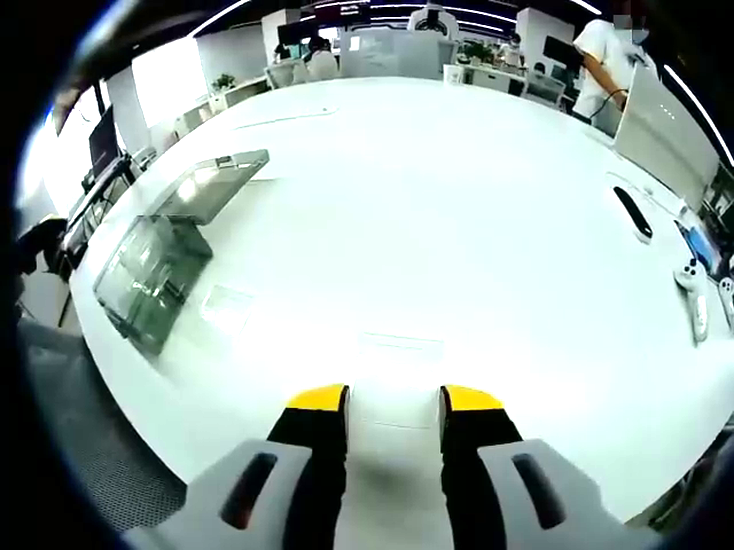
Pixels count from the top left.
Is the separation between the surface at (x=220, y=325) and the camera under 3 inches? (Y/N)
N
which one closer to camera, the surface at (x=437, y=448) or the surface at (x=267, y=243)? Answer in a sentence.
Between the surface at (x=437, y=448) and the surface at (x=267, y=243), the one that comes first in depth is the surface at (x=437, y=448).
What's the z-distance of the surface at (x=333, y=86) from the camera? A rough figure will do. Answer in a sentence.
The surface at (x=333, y=86) lies at roughly 26 inches from the camera.
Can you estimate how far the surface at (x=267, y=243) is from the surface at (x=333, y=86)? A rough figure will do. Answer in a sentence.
distance from the surface at (x=333, y=86) to the surface at (x=267, y=243) is roughly 32 inches
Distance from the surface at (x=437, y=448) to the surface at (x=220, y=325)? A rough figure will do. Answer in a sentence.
Taking depth into account, the surface at (x=220, y=325) and the surface at (x=437, y=448) are 6 inches apart.
